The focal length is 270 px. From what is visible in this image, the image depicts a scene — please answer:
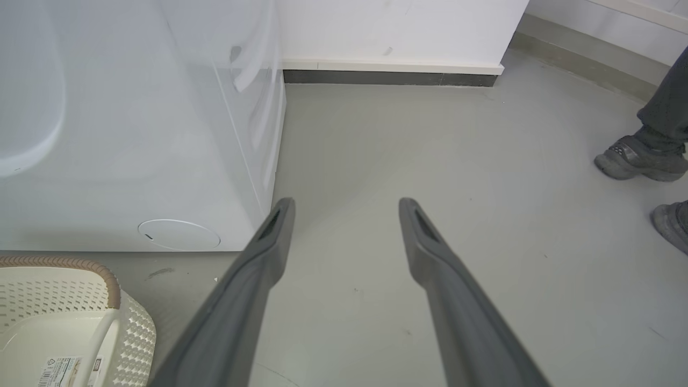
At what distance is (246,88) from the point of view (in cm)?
38.0

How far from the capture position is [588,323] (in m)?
0.43

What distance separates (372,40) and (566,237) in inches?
27.37

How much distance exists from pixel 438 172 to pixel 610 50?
3.655 ft

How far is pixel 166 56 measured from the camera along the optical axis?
195 millimetres

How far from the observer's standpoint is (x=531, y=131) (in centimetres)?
75.6

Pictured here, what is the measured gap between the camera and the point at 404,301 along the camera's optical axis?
1.478ft

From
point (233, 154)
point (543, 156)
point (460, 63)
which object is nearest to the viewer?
point (233, 154)

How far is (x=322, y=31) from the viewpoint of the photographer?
74.8 cm

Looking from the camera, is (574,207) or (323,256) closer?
(323,256)

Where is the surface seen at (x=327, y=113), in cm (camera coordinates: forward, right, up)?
(77.1, -4.6, 22.5)

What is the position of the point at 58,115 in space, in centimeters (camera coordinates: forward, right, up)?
(24.2, -27.3, 7.1)

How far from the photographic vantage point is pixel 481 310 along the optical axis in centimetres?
6.4

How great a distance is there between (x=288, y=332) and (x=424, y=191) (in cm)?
40.0

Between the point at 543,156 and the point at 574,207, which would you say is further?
the point at 543,156

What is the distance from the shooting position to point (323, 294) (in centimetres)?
45.2

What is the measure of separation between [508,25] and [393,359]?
91.4 cm
